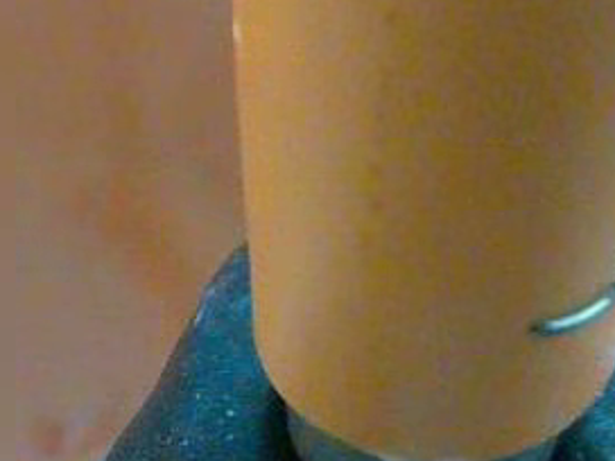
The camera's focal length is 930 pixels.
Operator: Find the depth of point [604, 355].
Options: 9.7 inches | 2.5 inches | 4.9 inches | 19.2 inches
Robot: 2.5 inches
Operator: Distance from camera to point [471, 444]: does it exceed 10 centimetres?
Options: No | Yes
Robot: No
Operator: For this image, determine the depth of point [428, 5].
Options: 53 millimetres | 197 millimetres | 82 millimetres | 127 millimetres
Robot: 53 millimetres
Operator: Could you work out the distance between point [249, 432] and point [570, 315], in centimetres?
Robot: 2.4 centimetres.
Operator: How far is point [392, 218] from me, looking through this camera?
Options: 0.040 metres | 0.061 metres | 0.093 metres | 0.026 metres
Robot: 0.061 metres
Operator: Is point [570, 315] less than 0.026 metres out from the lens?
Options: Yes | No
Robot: No
